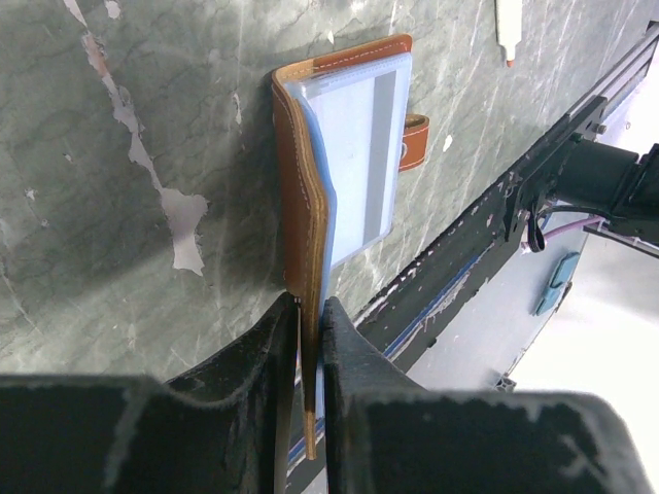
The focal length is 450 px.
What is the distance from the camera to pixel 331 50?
0.172 meters

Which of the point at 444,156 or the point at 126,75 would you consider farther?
the point at 444,156

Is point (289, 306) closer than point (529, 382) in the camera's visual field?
Yes

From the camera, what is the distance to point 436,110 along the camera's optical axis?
246mm

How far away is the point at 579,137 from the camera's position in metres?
0.427

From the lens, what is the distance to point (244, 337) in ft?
0.339

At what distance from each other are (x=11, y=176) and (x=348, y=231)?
130mm

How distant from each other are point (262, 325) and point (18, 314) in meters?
0.074

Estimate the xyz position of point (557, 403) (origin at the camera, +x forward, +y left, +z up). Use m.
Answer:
(0.034, -0.017, -0.012)

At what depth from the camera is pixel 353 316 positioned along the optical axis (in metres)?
0.278

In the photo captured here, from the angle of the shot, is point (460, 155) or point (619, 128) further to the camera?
point (619, 128)

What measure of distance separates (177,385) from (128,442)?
1.78 inches

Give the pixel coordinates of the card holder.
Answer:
(357, 154)

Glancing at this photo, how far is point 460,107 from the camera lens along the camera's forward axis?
10.44 inches

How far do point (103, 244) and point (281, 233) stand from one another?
0.250 feet

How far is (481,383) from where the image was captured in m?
0.658

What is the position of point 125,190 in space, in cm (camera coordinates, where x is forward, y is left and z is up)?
(13.5, 6.2, 1.7)

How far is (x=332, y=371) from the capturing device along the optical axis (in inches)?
3.36
